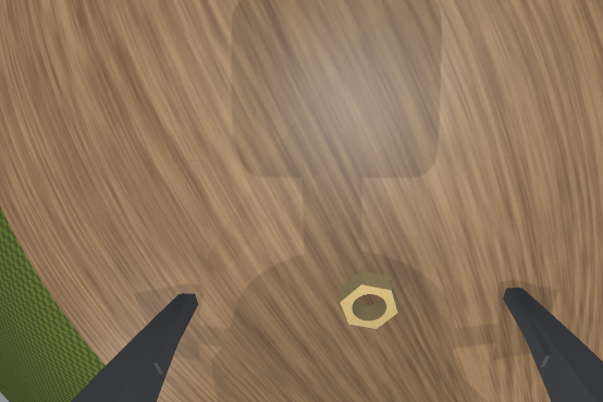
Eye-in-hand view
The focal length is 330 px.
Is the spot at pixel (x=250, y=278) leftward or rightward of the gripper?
Left
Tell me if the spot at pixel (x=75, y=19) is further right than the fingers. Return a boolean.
False
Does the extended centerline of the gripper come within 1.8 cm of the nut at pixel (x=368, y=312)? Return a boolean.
True
